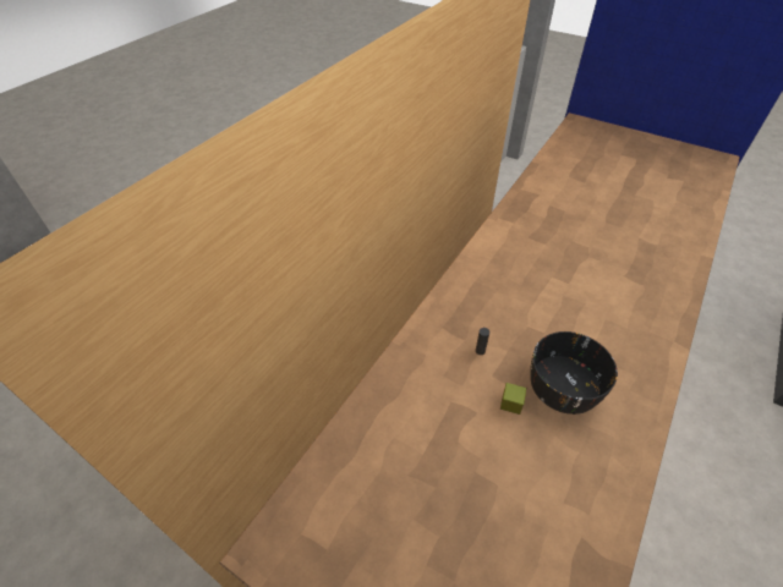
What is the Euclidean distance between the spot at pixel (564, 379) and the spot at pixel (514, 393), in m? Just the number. 0.14
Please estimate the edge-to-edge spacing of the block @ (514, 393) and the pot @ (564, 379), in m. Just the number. 0.02
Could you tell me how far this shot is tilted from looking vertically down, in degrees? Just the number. 43
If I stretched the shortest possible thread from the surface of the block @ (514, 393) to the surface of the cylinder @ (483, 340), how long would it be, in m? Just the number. 0.10
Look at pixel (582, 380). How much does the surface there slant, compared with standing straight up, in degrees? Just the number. 90
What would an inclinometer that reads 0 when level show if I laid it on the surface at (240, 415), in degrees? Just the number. 90
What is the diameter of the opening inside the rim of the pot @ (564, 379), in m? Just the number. 0.15
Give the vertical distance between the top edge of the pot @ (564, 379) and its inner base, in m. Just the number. 0.07
